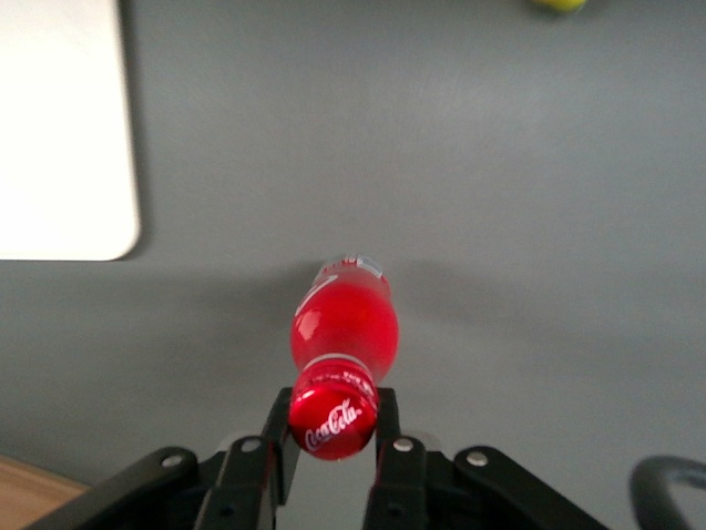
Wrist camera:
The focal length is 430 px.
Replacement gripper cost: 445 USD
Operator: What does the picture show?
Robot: A black gripper is at the cap end of a small red Coca-Cola bottle against a plain grey surface, with part of a white object at the upper left.
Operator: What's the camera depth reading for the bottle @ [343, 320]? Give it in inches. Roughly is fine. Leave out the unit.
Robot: 7
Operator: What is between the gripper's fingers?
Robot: A red Coca-Cola bottle's cap end
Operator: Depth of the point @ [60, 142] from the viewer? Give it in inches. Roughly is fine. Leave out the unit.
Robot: 15
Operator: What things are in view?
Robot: Red bottle, black gripper, white rounded-corner object, grey surface, small yellow object, black cable-like curve
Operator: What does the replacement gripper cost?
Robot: 445 USD
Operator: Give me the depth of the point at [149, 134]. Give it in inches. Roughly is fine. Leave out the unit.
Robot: 15
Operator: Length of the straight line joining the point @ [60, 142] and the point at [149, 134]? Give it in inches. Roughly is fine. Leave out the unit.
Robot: 3
